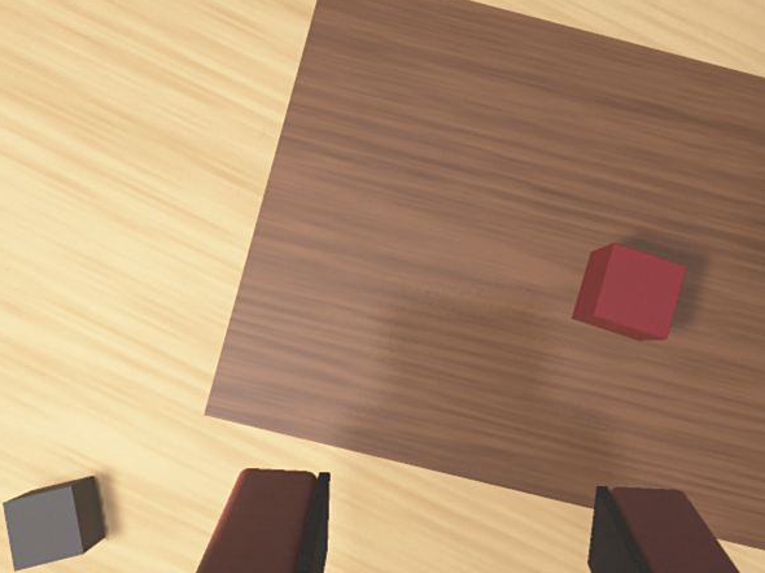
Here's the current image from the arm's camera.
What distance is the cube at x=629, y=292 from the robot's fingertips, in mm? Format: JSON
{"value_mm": 255}
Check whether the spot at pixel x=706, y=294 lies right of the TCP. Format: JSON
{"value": true}
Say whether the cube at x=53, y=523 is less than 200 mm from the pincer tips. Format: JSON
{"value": false}
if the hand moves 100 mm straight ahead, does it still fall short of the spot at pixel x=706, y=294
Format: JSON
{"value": true}
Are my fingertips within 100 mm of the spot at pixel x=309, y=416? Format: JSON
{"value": false}
